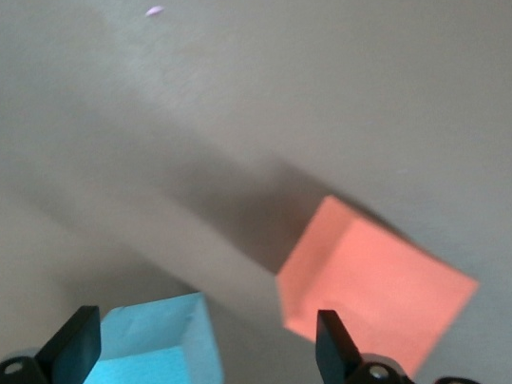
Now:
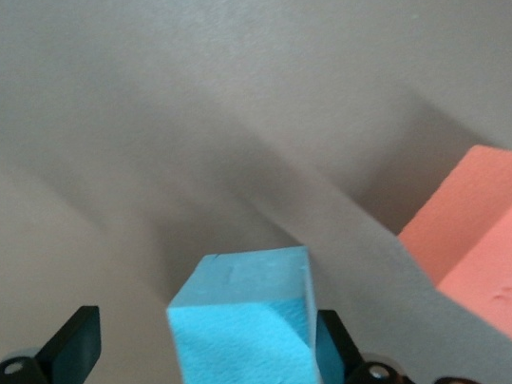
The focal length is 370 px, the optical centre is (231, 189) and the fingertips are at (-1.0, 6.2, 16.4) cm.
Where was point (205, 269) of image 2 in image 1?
[109, 323]
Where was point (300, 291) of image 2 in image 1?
[182, 340]
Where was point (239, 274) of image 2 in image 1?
[136, 326]
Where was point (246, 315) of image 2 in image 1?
[134, 367]
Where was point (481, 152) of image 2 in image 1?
[331, 202]
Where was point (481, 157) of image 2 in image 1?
[330, 206]
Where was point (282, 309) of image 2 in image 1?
[166, 358]
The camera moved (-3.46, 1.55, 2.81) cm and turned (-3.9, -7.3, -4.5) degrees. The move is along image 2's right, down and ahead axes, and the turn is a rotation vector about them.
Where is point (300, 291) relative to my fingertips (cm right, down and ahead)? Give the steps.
Match in image 1: (182, 340)
Lens distortion: small
Corrected for the turn = (182, 340) rotated by (3.9, 7.3, 4.5) degrees = (220, 308)
Shift in x = 220 − 300 = -80 px
Pixels from centre = 220 − 231 = -11 px
Depth = (focal length × move right − pixels from centre × move ahead) ÷ shift = (370 × (-3.46) − (-11) × 2.81) ÷ (-80) = (-1280.2 − (-30.91)) ÷ (-80) = -1249.29 ÷ (-80) = 15.6 cm
Right of the camera = (x − centre x) × depth ÷ focal length = (300 − 231) × 15.6 ÷ 370 = 2.9 cm
Down from the camera = (y − centre y) × depth ÷ focal length = (291 − 189) × 15.6 ÷ 370 = 4.3 cm
Offset = (right, down, depth) − fingertips = (2.9, 4.3, 15.6) − (-1.0, 6.2, 16.4) = (3.9, -1.9, -0.8) cm
Would the fingertips close on that exact spot? no
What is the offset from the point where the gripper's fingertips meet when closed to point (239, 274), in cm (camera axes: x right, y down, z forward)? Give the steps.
Match in image 1: (136, 326)
Lens distortion: small
Corrected for the turn = (136, 326) rotated by (3.9, 7.3, 4.5) degrees = (177, 289)
Shift in x = 177 − 239 = -62 px
Pixels from centre = 177 − 231 = -54 px
Depth = (focal length × move right − pixels from centre × move ahead) ÷ shift = (370 × (-3.46) − (-54) × 2.81) ÷ (-62) = (-1280.2 − (-151.74)) ÷ (-62) = -1128.46 ÷ (-62) = 18.2 cm
Right of the camera = (x − centre x) × depth ÷ focal length = (239 − 231) × 18.2 ÷ 370 = 0.4 cm
Down from the camera = (y − centre y) × depth ÷ focal length = (274 − 189) × 18.2 ÷ 370 = 4.2 cm
Offset = (right, down, depth) − fingertips = (0.4, 4.2, 18.2) − (-1.0, 6.2, 16.4) = (1.4, -2.0, 1.8) cm
Would the fingertips close on that exact spot? no
